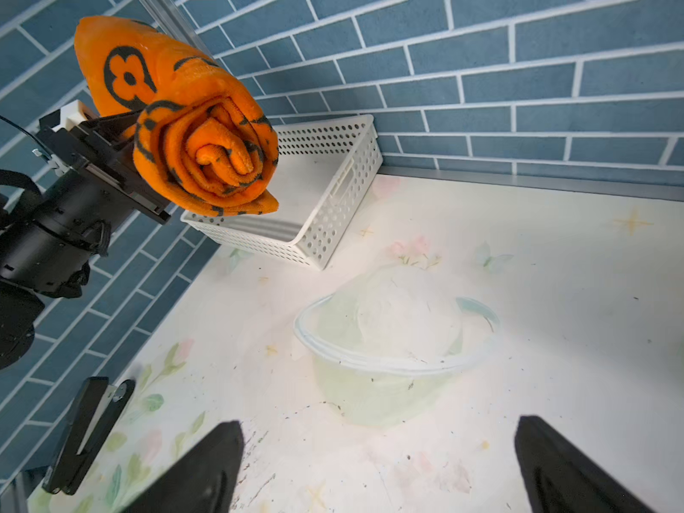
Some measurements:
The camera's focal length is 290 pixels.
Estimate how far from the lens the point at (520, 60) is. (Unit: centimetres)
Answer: I'd estimate 29.8 cm.
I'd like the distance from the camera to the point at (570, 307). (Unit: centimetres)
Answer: The camera is 27.4 cm from the point at (570, 307).
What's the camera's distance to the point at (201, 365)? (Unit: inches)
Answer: 19.0 in.
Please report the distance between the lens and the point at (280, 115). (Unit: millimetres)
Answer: 621 mm, roughly.
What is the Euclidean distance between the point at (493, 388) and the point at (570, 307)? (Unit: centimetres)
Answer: It's about 11.2 cm.
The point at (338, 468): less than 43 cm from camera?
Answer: Yes.
